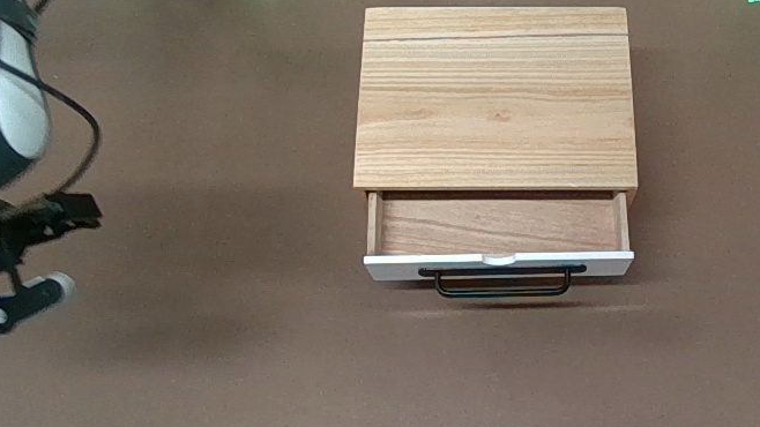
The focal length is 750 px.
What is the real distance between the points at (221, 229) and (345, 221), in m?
0.186
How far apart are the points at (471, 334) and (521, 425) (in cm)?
14.5
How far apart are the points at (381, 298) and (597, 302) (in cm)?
31.4
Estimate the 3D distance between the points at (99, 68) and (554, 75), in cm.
76.4
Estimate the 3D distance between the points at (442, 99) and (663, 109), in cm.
41.0
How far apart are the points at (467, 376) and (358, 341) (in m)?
0.163
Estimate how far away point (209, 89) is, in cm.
120.7
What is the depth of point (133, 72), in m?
1.216
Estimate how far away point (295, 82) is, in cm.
121.3
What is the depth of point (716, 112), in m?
1.191
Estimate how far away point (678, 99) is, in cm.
119.7
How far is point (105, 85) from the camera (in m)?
1.214
